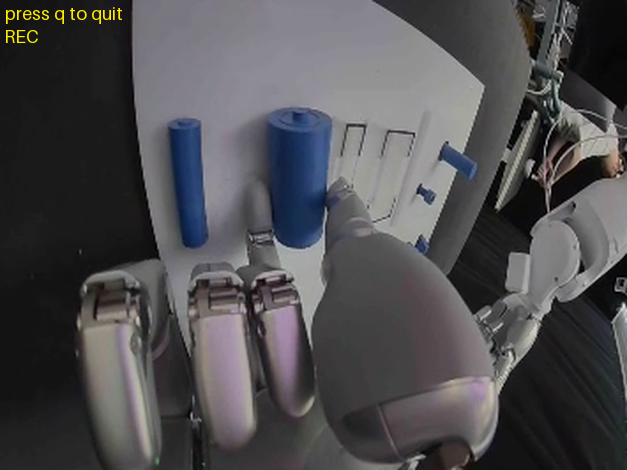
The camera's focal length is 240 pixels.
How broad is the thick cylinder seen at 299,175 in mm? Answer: about 31 millimeters
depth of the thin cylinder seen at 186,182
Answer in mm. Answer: about 94 millimeters
